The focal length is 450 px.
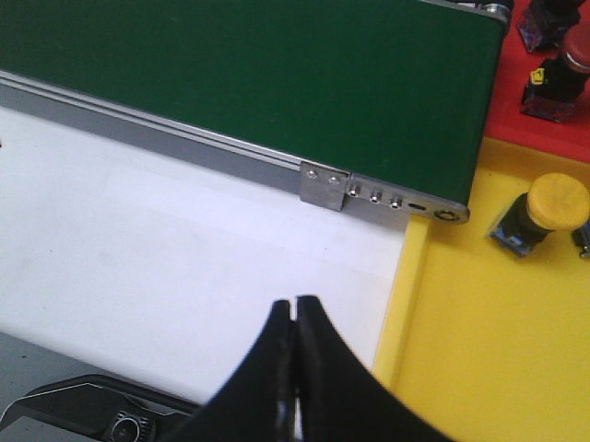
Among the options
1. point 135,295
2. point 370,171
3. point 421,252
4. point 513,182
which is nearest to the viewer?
point 370,171

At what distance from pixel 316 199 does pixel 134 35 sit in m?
0.18

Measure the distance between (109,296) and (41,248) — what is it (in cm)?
6.8

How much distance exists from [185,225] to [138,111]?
9.5 centimetres

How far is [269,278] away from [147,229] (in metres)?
0.10

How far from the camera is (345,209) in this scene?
364 mm

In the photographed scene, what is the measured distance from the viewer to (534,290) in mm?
338

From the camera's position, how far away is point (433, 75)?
1.053 ft

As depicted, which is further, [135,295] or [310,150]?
[135,295]

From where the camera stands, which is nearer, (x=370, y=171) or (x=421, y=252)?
(x=370, y=171)

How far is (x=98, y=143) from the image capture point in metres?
0.39

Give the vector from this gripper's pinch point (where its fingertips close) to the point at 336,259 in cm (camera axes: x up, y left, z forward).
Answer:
(-0.6, -3.1, 23.4)

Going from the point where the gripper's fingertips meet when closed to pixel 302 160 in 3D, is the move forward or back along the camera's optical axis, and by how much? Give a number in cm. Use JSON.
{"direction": "forward", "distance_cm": 18.6}

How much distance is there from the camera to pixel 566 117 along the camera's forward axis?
37.7cm

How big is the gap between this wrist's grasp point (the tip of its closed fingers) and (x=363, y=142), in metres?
0.21

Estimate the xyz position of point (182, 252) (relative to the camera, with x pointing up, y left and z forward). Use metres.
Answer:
(-0.033, 0.085, 0.353)

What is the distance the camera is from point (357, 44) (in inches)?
13.00

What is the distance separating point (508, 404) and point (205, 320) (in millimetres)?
218

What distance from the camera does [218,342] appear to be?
1.083 feet

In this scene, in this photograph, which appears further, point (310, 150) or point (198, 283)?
point (198, 283)

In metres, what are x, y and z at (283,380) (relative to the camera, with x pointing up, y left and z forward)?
(-0.029, 0.001, 0.078)

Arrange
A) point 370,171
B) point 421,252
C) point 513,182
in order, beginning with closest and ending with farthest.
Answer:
1. point 370,171
2. point 421,252
3. point 513,182

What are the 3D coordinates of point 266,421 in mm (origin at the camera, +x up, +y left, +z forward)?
(-30, 4, 65)

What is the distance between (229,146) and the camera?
1.033 ft

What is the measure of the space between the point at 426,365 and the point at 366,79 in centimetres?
20.5

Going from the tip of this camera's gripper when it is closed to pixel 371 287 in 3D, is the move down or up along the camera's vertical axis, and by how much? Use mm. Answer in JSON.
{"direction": "down", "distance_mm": 26}

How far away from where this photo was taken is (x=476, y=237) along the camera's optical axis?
13.89 inches
